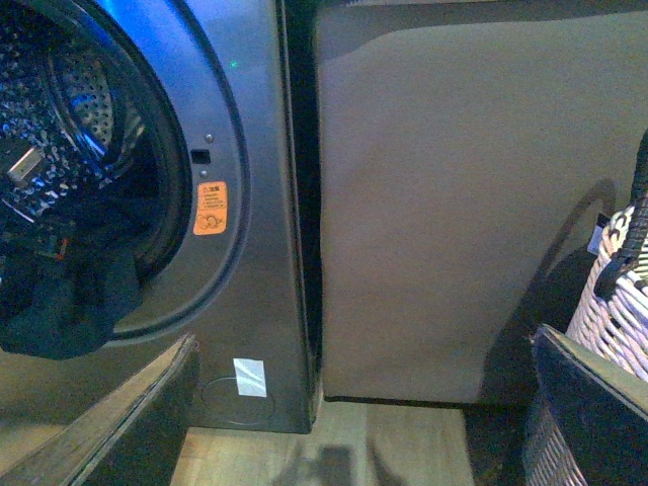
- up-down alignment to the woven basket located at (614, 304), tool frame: 119 mm down
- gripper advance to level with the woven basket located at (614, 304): 166 mm
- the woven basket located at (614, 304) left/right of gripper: Right
